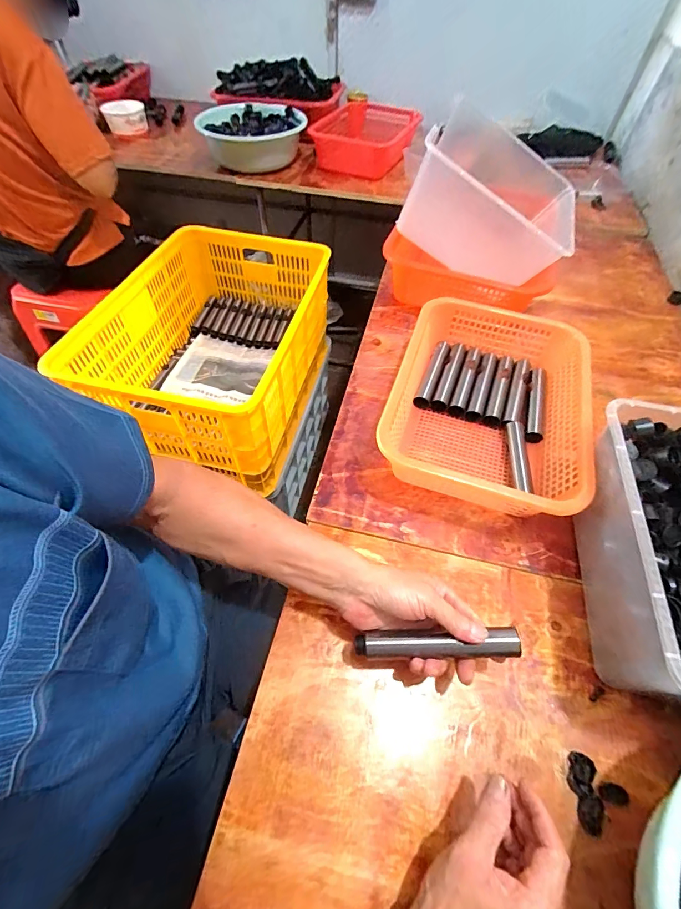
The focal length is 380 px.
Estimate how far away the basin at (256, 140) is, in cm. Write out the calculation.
Edges: (193, 124), (307, 124)
Actual size ≈ 34.6 cm
Size in the image = 307 - 193 = 114 px
Depth = focal length · actual size / size in the image = 380 · 34.6 / 114 = 115.3 cm
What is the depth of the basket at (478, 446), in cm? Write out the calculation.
Edges: (376, 427), (593, 427)
Actual size ≈ 31.4 cm
Size in the image = 593 - 376 = 217 px
Depth = focal length · actual size / size in the image = 380 · 31.4 / 217 = 55.0 cm
